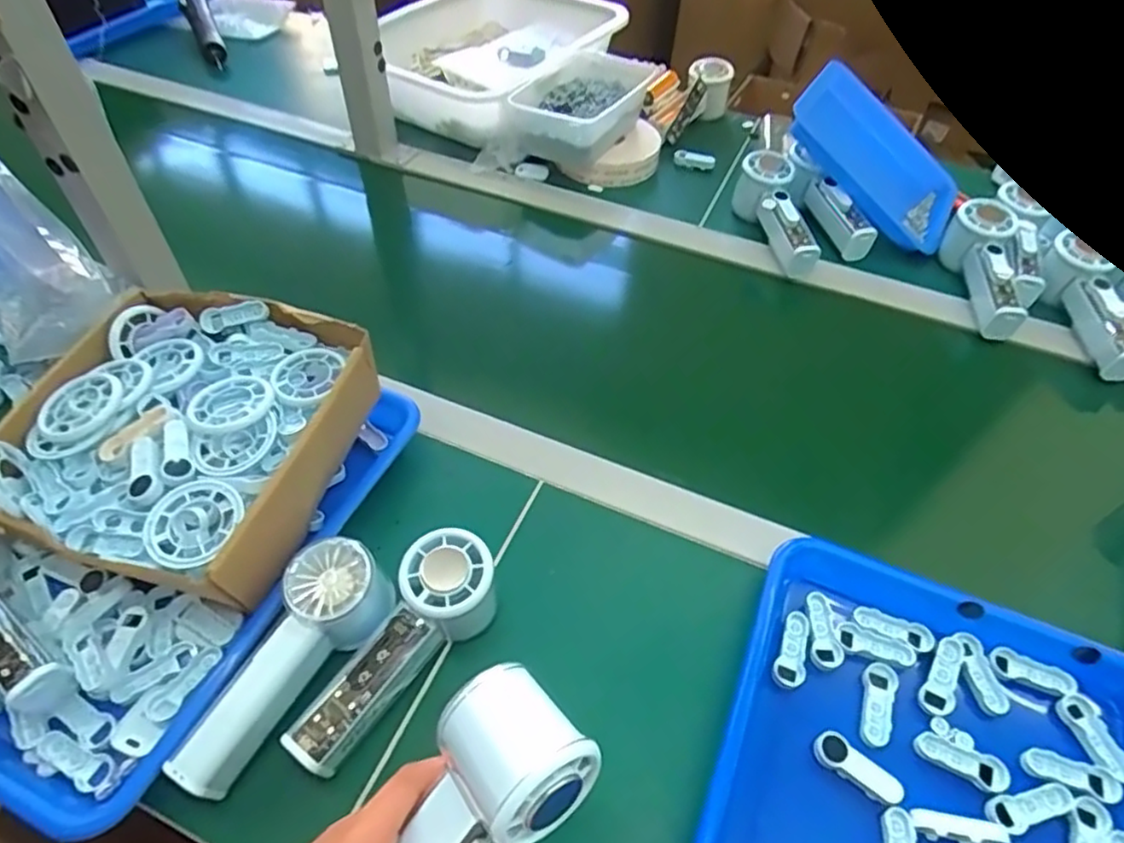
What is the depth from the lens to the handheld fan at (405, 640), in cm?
42.4
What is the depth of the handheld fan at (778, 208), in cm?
72.4
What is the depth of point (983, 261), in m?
0.641
